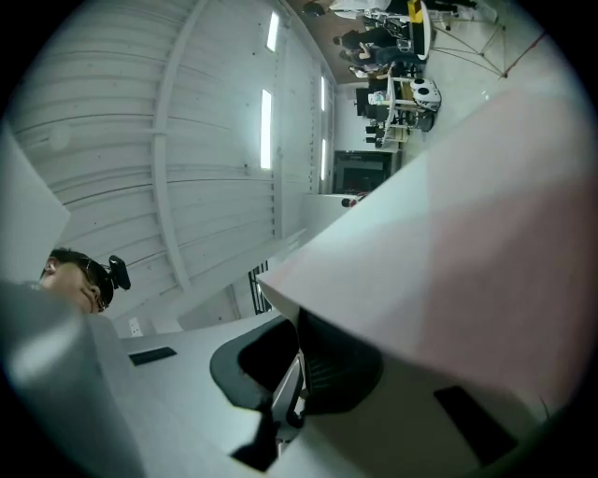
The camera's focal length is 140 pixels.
Work out how far pixel x=257, y=193 is from the camera's viewpoint. [feet]
Answer:
6.6
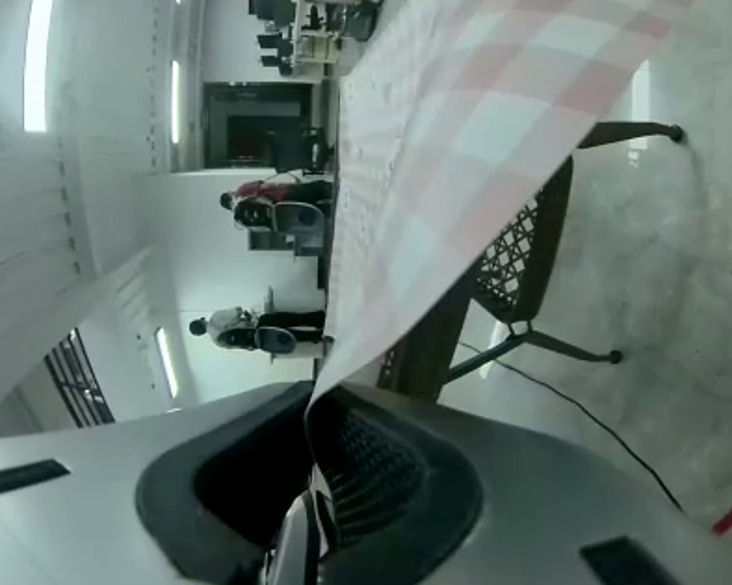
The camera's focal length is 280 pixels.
Work out how far pixel x=65, y=303 is from the camera's viewpoint. [feet]
Answer:
4.6
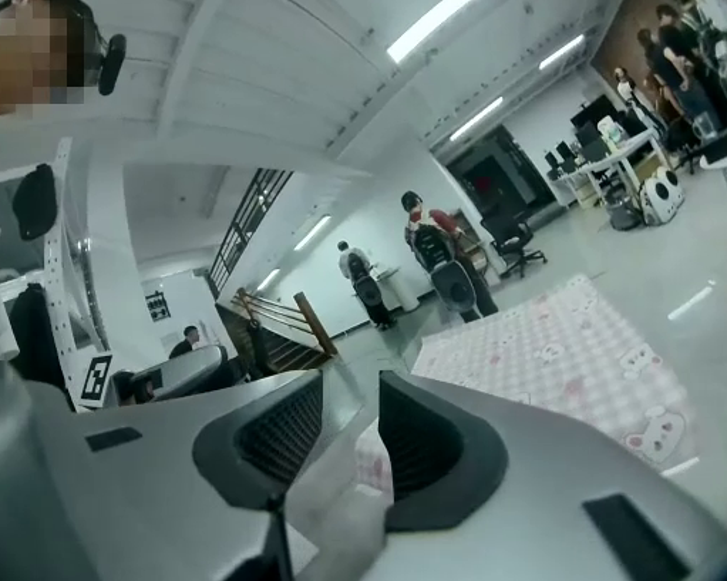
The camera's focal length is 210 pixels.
Work out how far pixel x=416, y=288 is from the camera's viewpoint. [feet]
Answer:
12.5
